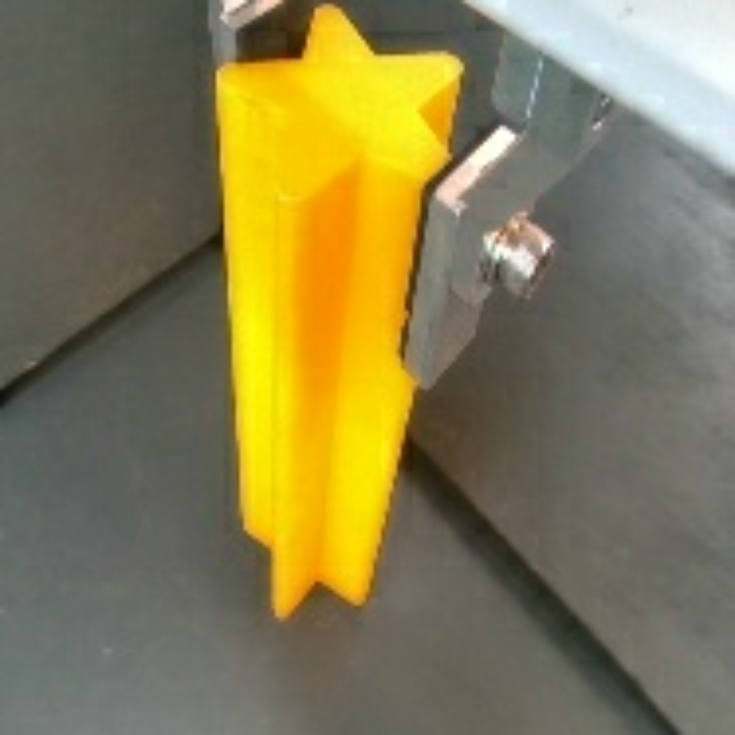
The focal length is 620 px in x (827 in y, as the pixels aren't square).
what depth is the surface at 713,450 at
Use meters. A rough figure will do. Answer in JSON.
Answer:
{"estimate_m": 0.22}
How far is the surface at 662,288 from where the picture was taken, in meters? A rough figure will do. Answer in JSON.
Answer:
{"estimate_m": 0.23}
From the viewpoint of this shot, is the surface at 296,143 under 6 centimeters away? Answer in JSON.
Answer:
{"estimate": false}
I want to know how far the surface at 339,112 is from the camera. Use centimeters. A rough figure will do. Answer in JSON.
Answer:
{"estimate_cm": 13}
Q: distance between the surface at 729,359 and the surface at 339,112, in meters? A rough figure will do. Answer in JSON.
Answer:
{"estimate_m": 0.16}
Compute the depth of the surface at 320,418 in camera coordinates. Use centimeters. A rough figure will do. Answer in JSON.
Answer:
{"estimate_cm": 17}
